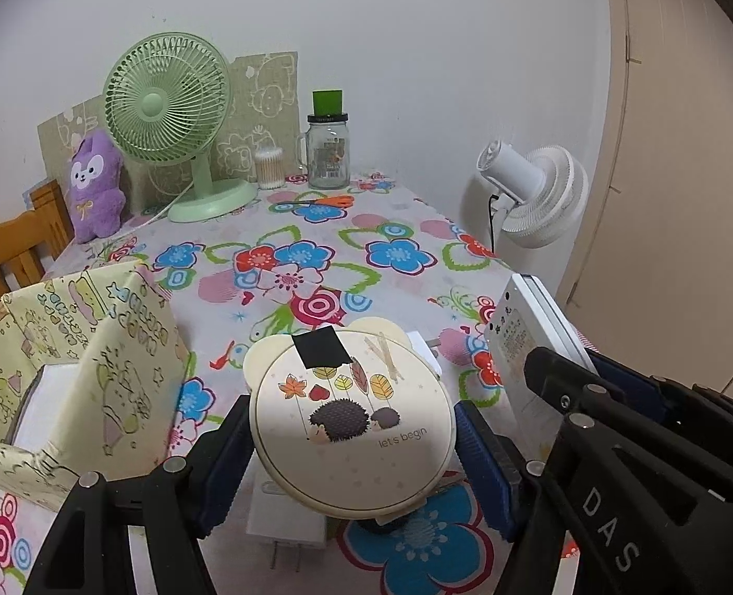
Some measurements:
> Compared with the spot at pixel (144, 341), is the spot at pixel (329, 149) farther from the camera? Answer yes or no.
yes
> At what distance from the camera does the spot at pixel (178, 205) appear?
48.2 centimetres
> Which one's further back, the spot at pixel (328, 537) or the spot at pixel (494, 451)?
the spot at pixel (328, 537)
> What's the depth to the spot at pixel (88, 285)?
17.8 centimetres
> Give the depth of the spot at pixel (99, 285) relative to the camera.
18.0 centimetres
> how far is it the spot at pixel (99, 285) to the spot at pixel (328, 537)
23.5 centimetres
